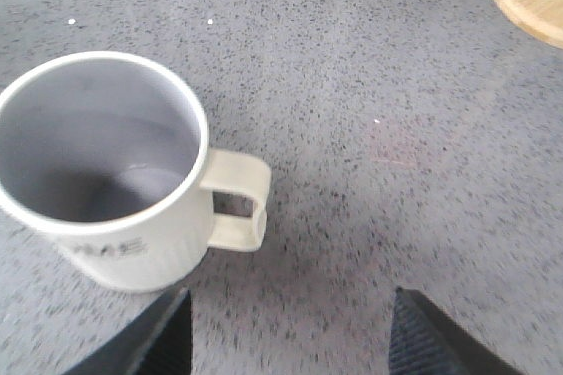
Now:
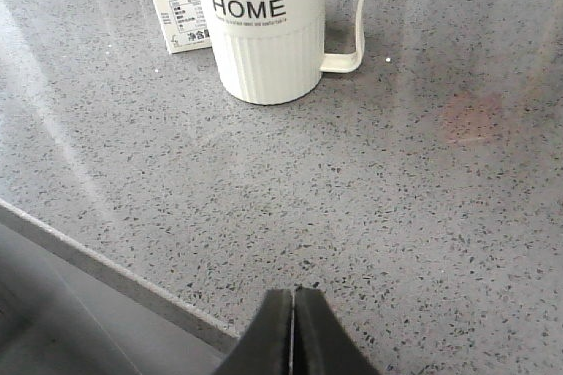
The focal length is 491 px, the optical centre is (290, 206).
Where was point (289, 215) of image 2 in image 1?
out of view
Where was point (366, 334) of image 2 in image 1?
out of view
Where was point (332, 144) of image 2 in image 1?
[215, 368]
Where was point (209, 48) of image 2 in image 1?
hidden
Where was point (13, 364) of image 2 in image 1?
out of view
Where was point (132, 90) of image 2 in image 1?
out of view
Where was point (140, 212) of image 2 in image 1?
out of view
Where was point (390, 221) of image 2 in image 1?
out of view
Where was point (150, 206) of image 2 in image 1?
out of view
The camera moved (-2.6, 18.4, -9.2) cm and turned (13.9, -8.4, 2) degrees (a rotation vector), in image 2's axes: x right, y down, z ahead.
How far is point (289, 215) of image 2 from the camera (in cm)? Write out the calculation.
Match in image 1: out of view, so can't triangulate
Depth ~ 28.7 cm
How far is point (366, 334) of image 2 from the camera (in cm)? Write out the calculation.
Match in image 1: out of view, so can't triangulate
Depth ~ 23.7 cm
